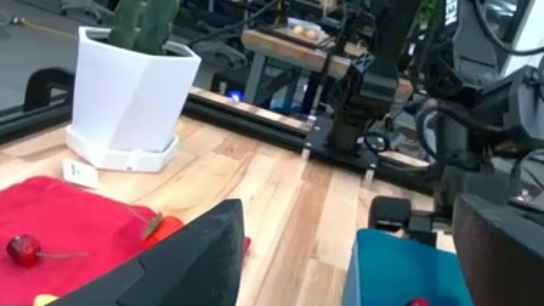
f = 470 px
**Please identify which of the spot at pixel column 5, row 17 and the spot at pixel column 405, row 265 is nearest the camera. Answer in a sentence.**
The nearer to the camera, of the spot at pixel column 5, row 17 and the spot at pixel column 405, row 265, is the spot at pixel column 405, row 265.

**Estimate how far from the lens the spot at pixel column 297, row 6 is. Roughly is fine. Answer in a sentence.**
The estimated depth of the spot at pixel column 297, row 6 from the camera is 339cm.

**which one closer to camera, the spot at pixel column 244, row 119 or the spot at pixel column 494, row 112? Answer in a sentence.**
Looking at the spot at pixel column 244, row 119 and the spot at pixel column 494, row 112, the camera sits closer to the spot at pixel column 494, row 112.

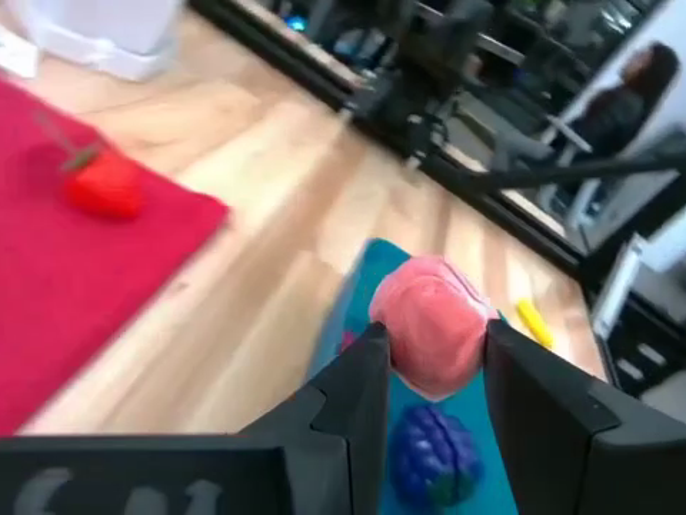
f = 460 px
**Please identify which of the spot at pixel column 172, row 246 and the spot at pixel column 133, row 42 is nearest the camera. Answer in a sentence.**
The nearer to the camera, of the spot at pixel column 172, row 246 and the spot at pixel column 133, row 42, is the spot at pixel column 172, row 246.

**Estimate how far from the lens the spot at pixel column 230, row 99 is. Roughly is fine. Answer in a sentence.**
The estimated depth of the spot at pixel column 230, row 99 from the camera is 50cm.

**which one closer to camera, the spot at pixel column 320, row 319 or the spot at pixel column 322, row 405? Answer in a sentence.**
Looking at the spot at pixel column 320, row 319 and the spot at pixel column 322, row 405, the camera sits closer to the spot at pixel column 322, row 405.

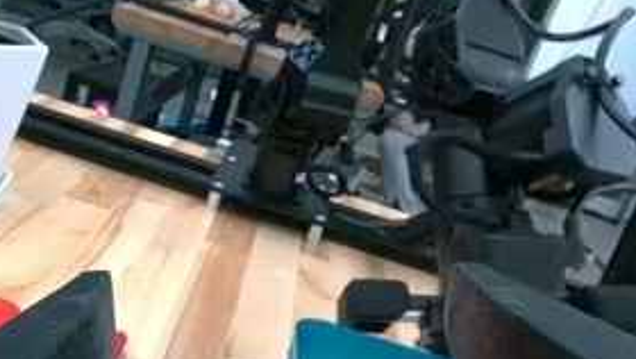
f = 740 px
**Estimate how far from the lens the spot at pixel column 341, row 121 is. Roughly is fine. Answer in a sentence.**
The estimated depth of the spot at pixel column 341, row 121 from the camera is 73cm.

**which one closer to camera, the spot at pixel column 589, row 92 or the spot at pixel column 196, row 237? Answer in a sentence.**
Looking at the spot at pixel column 589, row 92 and the spot at pixel column 196, row 237, the camera sits closer to the spot at pixel column 589, row 92.

